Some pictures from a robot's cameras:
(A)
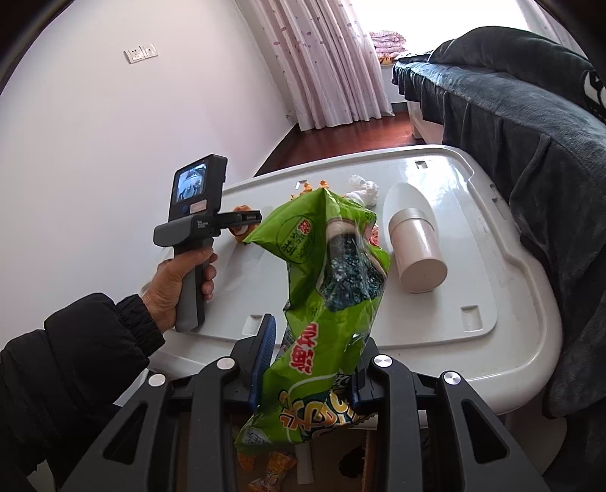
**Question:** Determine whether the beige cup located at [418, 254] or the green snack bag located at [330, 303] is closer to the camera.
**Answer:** The green snack bag

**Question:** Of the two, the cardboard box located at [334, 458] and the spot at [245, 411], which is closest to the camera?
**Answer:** The spot at [245, 411]

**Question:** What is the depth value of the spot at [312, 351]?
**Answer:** 7.2 cm

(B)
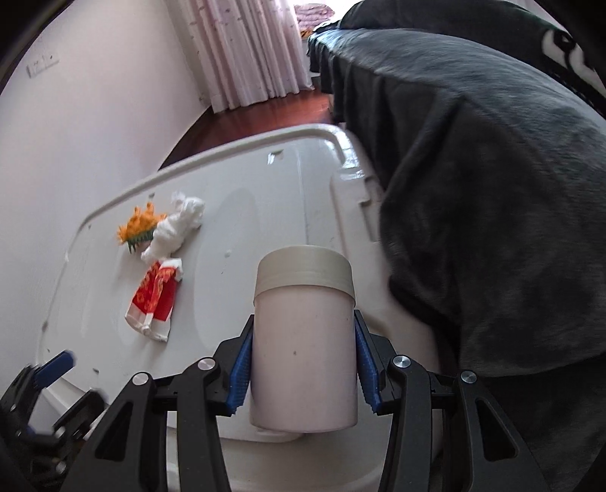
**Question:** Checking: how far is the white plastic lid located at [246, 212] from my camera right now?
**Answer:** 24.5 cm

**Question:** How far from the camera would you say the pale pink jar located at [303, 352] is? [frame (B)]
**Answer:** 7.8 cm

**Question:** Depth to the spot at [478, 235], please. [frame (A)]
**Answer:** 21.9 cm

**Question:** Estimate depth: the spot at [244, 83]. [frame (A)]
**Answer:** 114.3 cm

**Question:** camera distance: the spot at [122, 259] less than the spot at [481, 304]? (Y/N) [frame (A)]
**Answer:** N

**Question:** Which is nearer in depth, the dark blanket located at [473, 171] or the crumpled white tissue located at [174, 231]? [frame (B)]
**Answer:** The dark blanket

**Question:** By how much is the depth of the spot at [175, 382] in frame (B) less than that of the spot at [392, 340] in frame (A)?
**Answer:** 12.1 cm

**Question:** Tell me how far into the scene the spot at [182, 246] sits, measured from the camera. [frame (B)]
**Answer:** 24.0 cm

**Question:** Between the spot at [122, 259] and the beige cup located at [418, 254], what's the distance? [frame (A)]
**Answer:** 76.9 cm

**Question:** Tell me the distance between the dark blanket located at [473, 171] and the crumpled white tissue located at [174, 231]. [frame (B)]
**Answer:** 26.2 cm

